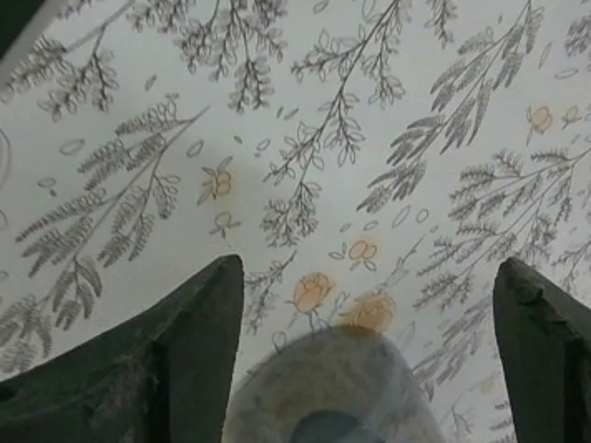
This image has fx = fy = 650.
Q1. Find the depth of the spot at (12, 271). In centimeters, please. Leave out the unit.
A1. 21.1

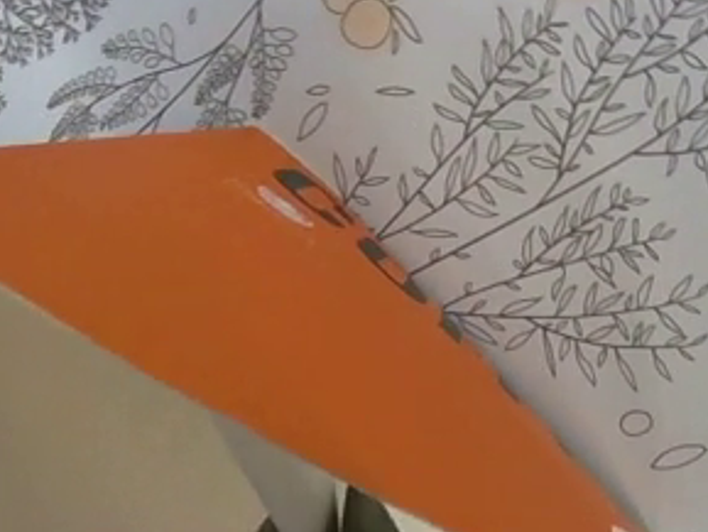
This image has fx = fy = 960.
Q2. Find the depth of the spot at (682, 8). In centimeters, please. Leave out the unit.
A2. 18.1

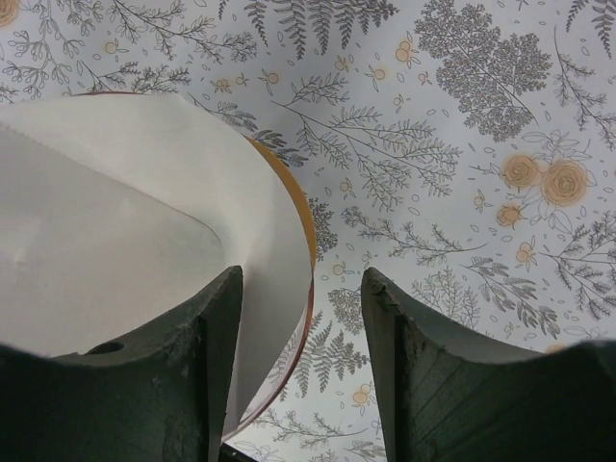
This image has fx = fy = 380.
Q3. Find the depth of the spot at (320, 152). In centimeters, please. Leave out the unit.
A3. 31.8

